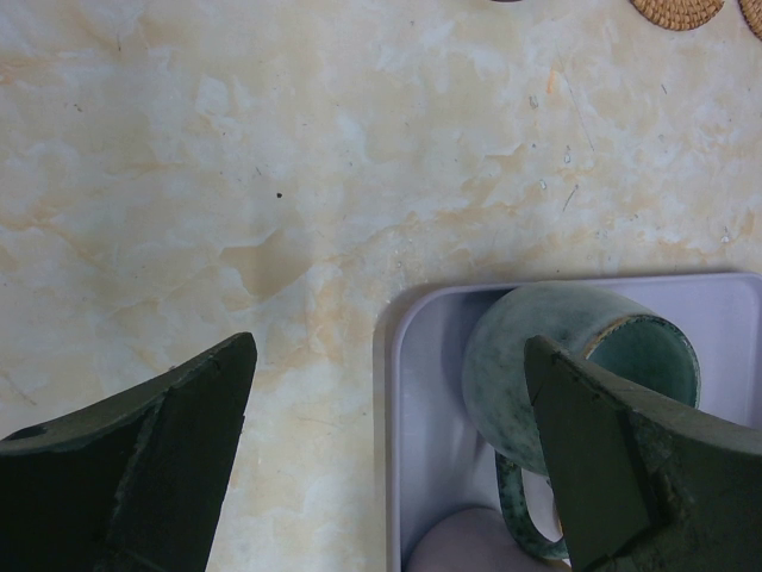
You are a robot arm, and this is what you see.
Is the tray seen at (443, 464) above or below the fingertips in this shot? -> below
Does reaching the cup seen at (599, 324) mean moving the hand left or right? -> right
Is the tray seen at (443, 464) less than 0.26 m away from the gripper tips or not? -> yes
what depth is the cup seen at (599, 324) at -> about 0.187 m
